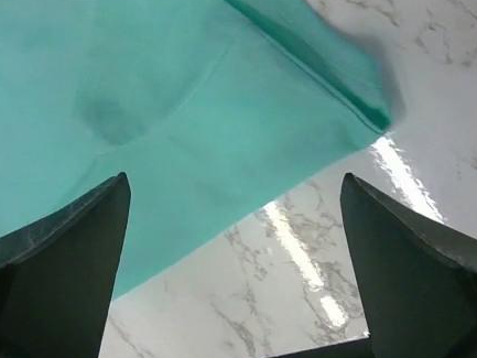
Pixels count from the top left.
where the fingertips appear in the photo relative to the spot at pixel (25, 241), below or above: above
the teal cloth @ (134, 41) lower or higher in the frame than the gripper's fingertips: higher
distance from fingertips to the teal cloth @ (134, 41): 20.4 centimeters
